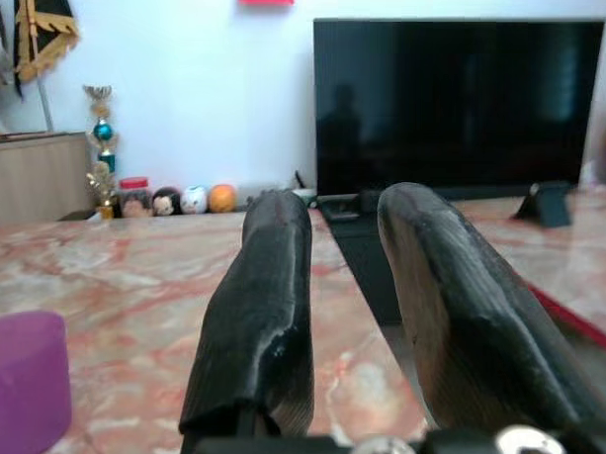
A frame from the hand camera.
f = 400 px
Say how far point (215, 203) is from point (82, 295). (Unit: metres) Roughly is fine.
0.98 metres
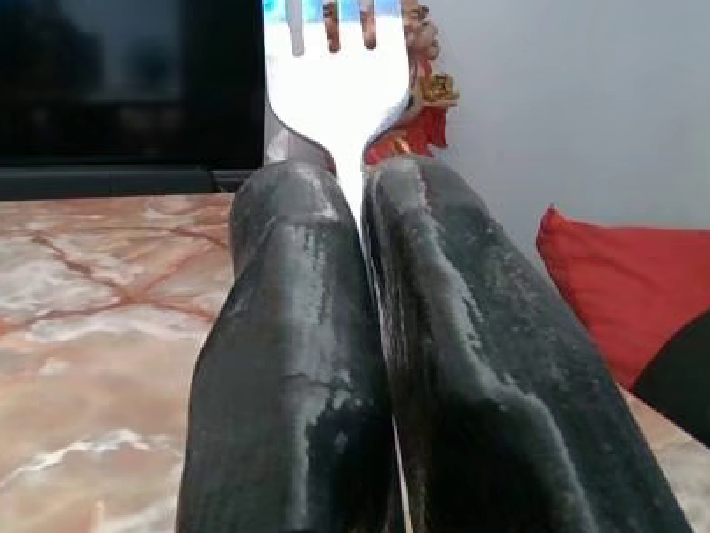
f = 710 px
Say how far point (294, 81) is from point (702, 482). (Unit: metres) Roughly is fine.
0.39 metres
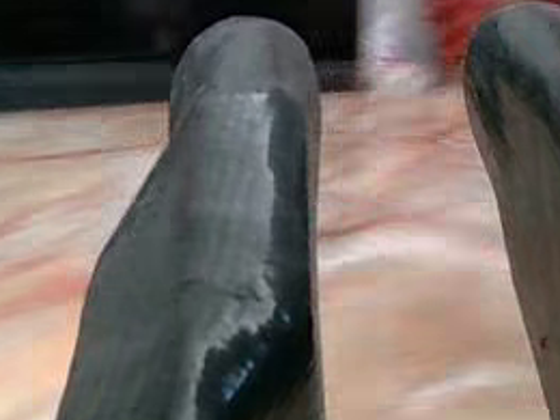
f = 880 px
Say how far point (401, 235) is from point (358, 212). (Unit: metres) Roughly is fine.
0.04 metres
